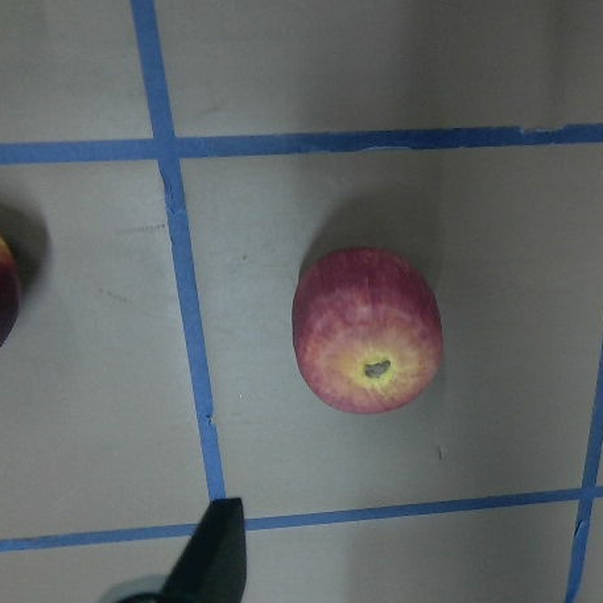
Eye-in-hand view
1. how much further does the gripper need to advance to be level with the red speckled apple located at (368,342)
9.8cm
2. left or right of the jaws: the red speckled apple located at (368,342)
Left
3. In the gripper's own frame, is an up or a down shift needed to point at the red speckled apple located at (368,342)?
Up
